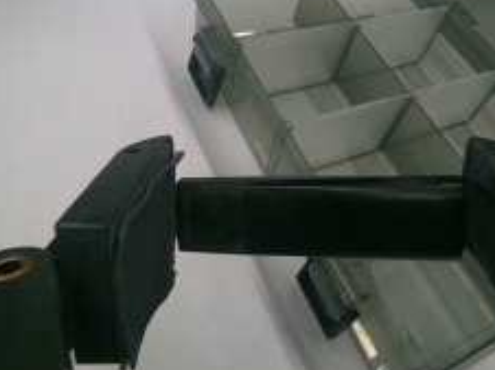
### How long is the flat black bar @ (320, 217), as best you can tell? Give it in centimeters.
I'd say 5.2 cm.

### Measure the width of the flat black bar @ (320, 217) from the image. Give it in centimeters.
Looks like 1.4 cm.

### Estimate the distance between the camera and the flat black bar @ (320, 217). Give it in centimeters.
It's roughly 8.7 cm from the lens.

